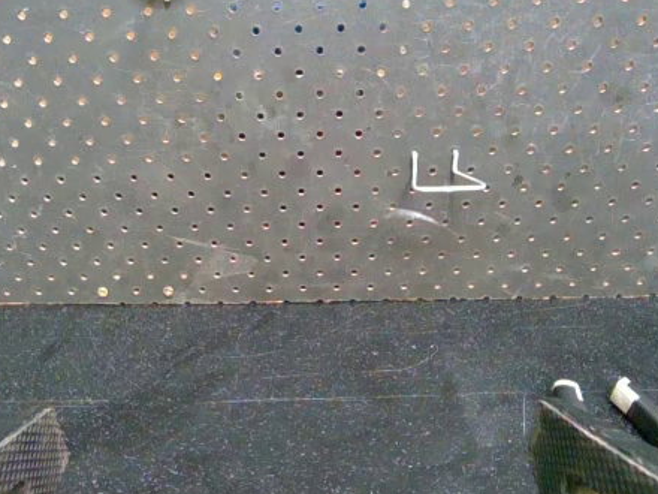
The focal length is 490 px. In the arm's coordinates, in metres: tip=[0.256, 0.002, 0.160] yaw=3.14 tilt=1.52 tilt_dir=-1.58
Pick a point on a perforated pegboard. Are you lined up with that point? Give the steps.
Perforated pegboard: at (96, 144)
Spot straight below the gripper: below the image
Offset right in the image ≈ -0.141 m
Offset up in the image ≈ 0.247 m
Image right, in the arm's axes = (cos(yaw), sin(yaw)) = (cos(3.14), sin(3.14)) = (-1.000, 0.002)
Image up, in the arm's axes = (-sin(yaw), cos(yaw)) = (-0.002, -1.000)
Move = offset right * image right + offset up * image up = -0.141 * (-1.000, 0.002) + 0.247 * (-0.002, -1.000) = (0.141, -0.247) m
Target = tip + move = (0.256, 0.002) + (0.141, -0.247) = (0.397, -0.245) m
Distance to move = sqrt(0.141^2 + (-0.247)^2) = 0.284 m
Lined up (within 0.02 m)? 0.284 >= 0.02, so no
